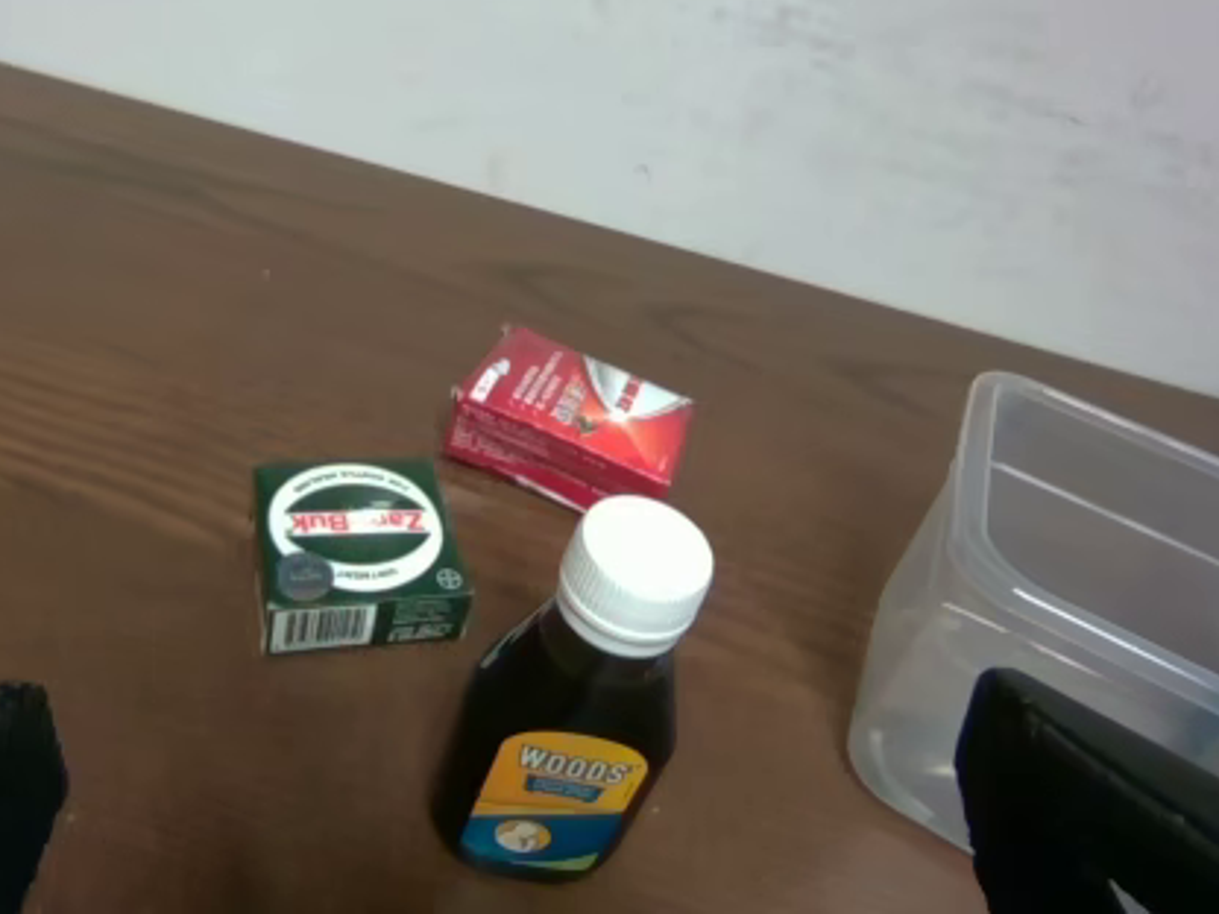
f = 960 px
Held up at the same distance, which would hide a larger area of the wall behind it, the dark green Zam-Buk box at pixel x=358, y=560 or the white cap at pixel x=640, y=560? The dark green Zam-Buk box
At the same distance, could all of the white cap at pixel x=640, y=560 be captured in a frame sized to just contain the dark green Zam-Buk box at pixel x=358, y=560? Yes
